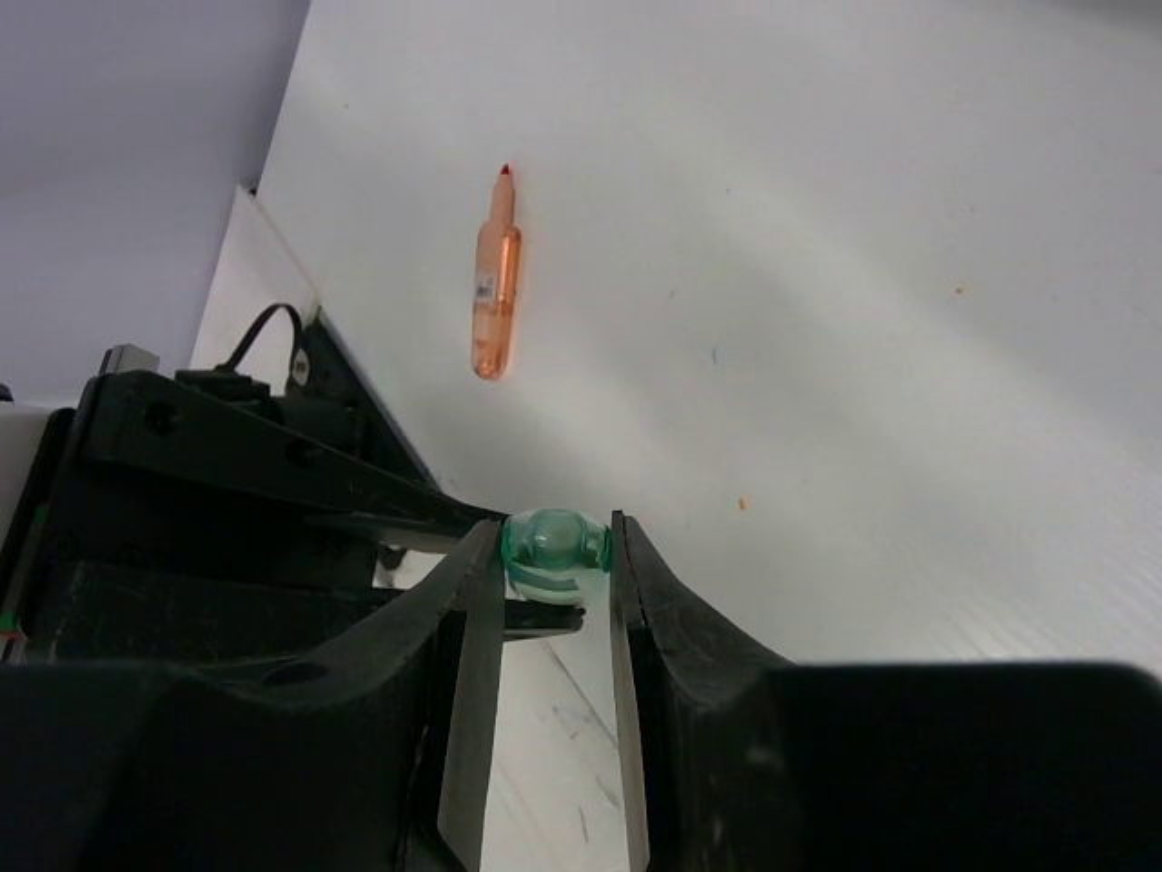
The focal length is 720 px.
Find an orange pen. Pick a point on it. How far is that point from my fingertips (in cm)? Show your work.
Where the fingertips would meet: pixel (559, 534), depth ≈ 14.9 cm
Orange pen: pixel (498, 244), depth ≈ 38.7 cm
Ahead = object depth - fingertip depth = 38.7 - 14.9 = 23.8 cm
Right of the fingertips ≈ -4.1 cm
Down from the fingertips ≈ -12.5 cm
Distance = √(ahead² + right² + down²) = √(23.8² + (-4.1)² + (-12.5)²) = 27.2 cm
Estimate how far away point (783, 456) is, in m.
0.291
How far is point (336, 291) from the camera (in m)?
0.528
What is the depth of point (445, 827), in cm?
8.0
